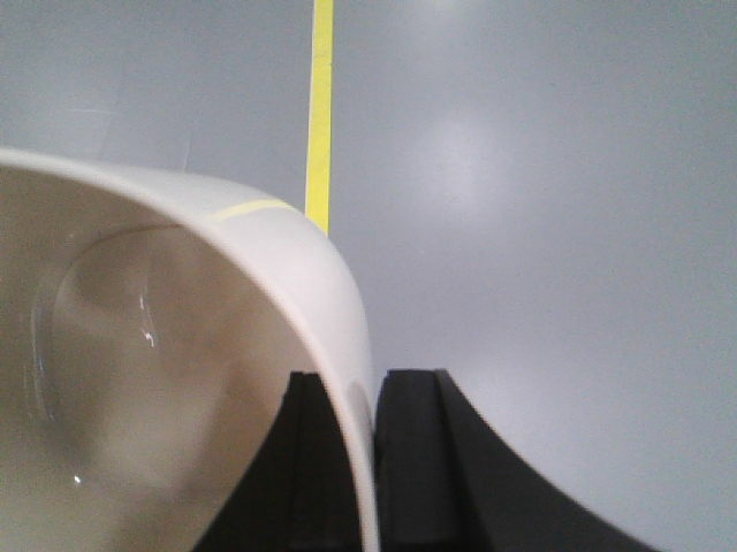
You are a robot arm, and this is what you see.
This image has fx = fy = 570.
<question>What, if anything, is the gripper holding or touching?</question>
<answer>The rim of a white, bowl-like container</answer>
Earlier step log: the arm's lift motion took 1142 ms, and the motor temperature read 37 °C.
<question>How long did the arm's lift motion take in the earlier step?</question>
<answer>The lift motion took 1142 ms.</answer>
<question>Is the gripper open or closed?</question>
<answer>Nearly closed, around a rim</answer>
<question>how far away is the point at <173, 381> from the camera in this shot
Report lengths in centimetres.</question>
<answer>19.0</answer>
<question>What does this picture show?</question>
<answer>A close-up wrist-camera view shows black gripper fingers at the rim of a pale, rounded container, above a grey surface with a yellow line.</answer>
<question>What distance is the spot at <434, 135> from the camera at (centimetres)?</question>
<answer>153.9</answer>
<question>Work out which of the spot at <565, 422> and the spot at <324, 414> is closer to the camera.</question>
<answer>spot at <324, 414></answer>
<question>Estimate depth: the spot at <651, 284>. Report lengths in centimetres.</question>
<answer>119.3</answer>
